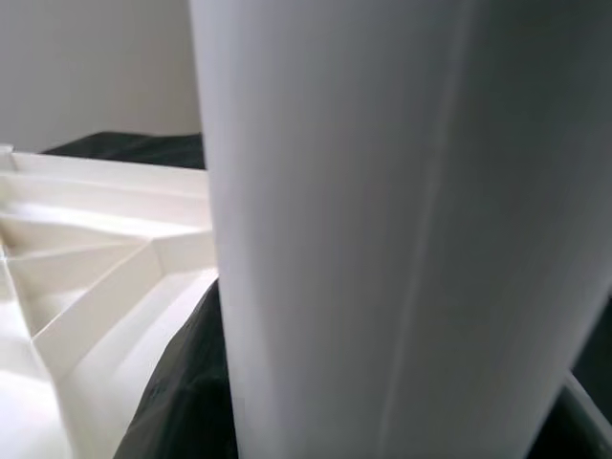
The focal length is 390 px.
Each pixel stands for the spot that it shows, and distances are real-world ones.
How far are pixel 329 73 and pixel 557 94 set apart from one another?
0.080 feet

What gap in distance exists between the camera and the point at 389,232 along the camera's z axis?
0.046m

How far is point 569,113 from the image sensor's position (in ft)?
0.139

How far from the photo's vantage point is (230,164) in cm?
5.4

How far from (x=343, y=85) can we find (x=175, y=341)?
53 millimetres

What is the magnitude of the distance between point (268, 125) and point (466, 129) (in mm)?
23

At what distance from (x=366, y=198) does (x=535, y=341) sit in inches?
1.33

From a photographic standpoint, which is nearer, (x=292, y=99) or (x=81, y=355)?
(x=292, y=99)

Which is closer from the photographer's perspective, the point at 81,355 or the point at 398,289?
the point at 398,289

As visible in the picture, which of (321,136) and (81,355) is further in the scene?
(81,355)

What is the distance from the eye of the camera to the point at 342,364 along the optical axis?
0.179 feet

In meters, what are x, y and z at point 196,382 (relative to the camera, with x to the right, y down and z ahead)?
(-0.017, 0.025, 0.060)

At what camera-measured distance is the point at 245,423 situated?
62 millimetres

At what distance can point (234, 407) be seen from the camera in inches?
2.46

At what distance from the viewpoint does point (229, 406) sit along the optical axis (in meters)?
0.062

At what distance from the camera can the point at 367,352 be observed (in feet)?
0.174

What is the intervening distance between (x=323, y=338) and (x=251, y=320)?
1.2cm

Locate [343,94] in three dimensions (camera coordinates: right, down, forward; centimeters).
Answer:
(0.4, -1.4, 4.3)

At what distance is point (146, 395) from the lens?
6.1 cm

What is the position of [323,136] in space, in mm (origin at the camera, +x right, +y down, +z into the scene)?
(2, -10, 45)
